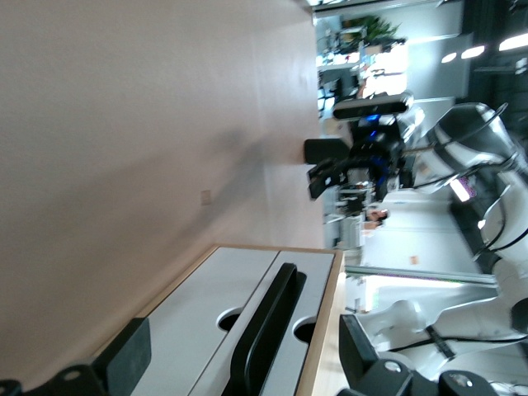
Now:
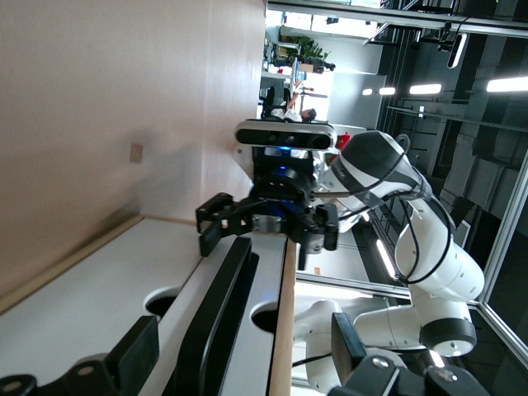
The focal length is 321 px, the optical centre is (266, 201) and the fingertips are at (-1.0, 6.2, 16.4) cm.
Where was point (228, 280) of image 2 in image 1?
[271, 301]
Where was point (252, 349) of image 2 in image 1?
[289, 356]
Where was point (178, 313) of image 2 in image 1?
[238, 330]
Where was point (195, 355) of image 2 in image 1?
[241, 362]
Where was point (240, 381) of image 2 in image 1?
[277, 381]
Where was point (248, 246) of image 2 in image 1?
[292, 269]
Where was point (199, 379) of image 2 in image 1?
[245, 382]
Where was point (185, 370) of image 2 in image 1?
[234, 373]
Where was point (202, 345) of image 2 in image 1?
[245, 355]
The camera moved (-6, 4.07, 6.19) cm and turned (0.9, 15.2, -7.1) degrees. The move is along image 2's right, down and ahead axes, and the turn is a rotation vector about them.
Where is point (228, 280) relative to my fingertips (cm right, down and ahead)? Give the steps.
Match in image 1: (271, 301)
Lens distortion: small
With the camera's turn undone = (271, 301) rotated by (-0.9, -15.2, 7.1) degrees = (171, 305)
Disparity in x = 171 - 228 = -57 px
Pixels from centre = 171 - 266 = -95 px
Depth = (focal length * move right - pixels from centre * move ahead) / disparity = (321 * (-6) - (-95) * 6.19) / (-57) = (-1926 - (-588.05)) / (-57) = -1337.95 / (-57) = 23.5 cm
Right of the camera = (x - centre x) * depth / focal length = (228 - 266) * 23.5 / 321 = -2.8 cm
Down from the camera = (y - centre y) * depth / focal length = (280 - 201) * 23.5 / 321 = 5.8 cm
From the fingertips = (right, down, depth) - fingertips = (-2.8, 5.8, 23.5) - (-1.0, 6.2, 16.4) = (-1.8, -0.4, 7.1) cm
Would closing now pinch that exact spot? no
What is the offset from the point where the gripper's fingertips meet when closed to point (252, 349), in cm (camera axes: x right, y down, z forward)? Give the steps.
Match in image 1: (289, 356)
Lens distortion: small
With the camera's turn undone = (289, 356) rotated by (-0.9, -15.2, 7.1) degrees = (183, 363)
Disparity in x = 183 - 252 = -69 px
Pixels from centre = 183 - 266 = -83 px
Depth = (focal length * move right - pixels from centre * move ahead) / disparity = (321 * (-6) - (-83) * 6.19) / (-69) = (-1926 - (-513.77)) / (-69) = -1412.23 / (-69) = 20.5 cm
Right of the camera = (x - centre x) * depth / focal length = (252 - 266) * 20.5 / 321 = -0.9 cm
Down from the camera = (y - centre y) * depth / focal length = (349 - 201) * 20.5 / 321 = 9.5 cm
From the fingertips = (right, down, depth) - fingertips = (-0.9, 9.5, 20.5) - (-1.0, 6.2, 16.4) = (0.1, 3.3, 4.1) cm
Would closing now pinch that exact spot? no
